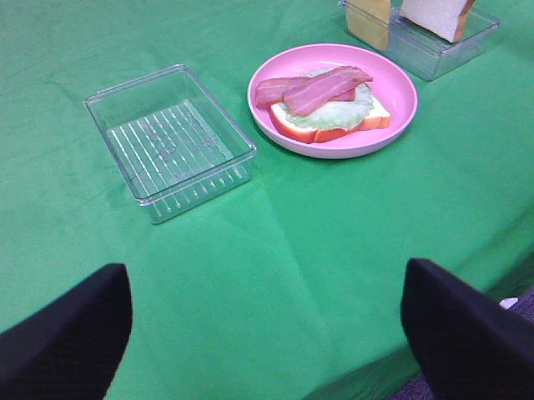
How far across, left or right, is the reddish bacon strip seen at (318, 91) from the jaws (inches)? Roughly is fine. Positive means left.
-3
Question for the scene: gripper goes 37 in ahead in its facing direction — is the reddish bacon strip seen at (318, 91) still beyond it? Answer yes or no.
no
